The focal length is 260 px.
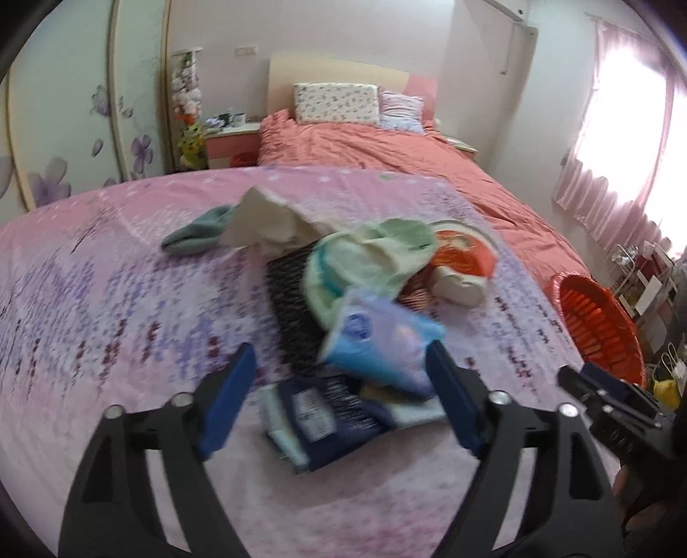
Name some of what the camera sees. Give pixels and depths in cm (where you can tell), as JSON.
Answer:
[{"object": "blue-and-lilac plastic tissue pack", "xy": [382, 344], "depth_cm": 14.4}, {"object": "dark blue flat wrapper", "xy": [326, 423], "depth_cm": 12.5}, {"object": "pink floral bedsheet", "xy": [107, 301]}]

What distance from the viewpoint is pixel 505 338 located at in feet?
0.695

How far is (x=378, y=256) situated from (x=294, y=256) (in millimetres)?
69

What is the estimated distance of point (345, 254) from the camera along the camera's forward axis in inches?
7.78

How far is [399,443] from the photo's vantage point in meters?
0.142

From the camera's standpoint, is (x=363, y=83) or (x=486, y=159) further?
(x=486, y=159)

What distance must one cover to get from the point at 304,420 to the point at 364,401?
0.112 feet

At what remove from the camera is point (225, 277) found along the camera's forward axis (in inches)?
8.81

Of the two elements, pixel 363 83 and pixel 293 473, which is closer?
pixel 293 473

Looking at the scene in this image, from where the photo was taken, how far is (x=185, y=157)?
5.541ft

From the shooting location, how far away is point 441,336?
16.4 cm

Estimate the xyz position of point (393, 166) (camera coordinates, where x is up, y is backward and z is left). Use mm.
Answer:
(578, -1226, -260)

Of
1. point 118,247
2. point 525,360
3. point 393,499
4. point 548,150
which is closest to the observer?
point 393,499

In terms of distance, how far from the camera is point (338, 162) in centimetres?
114.2

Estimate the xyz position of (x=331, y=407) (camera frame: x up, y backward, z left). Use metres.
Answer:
(-0.068, -0.131, 0.006)

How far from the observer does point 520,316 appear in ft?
0.768

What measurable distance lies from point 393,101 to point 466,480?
234.8cm

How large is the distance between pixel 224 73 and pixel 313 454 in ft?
7.640
